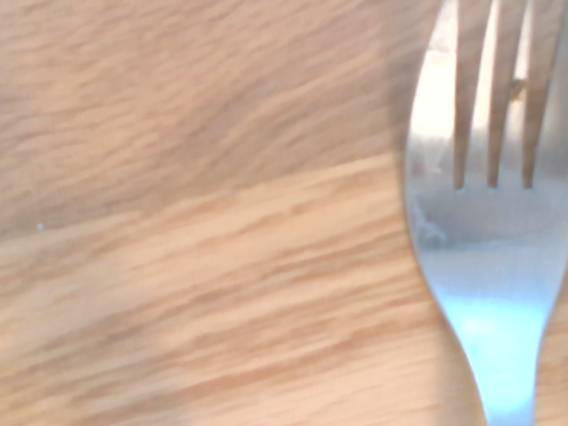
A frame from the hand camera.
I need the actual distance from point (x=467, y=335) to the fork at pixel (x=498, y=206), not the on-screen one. ~0.8 in
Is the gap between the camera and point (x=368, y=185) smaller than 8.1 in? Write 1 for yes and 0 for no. 1
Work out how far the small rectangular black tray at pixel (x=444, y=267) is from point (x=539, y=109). There isn't a small rectangular black tray in this view.
